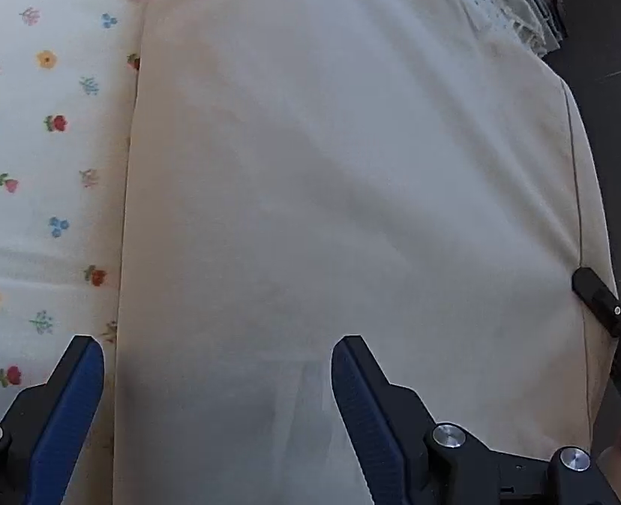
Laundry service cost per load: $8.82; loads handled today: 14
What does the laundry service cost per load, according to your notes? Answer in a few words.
$8.82 per load

How far off is the spot at pixel (324, 151) from whoever took this picture?
I'd estimate 161 millimetres.

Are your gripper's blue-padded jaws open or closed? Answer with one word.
Open

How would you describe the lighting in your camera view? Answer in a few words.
Dim and soft, with gentle shadows

Depth check: is the point at (15, 326) in front of the point at (71, 79) from the camera's point of view? Reply YES or NO.
YES

Less than 300 millimetres between the lens and the point at (112, 133)? Reply YES or NO.
YES

Out of the point at (226, 59) and the point at (586, 217), which one is the farther away?
The point at (586, 217), I'd say.

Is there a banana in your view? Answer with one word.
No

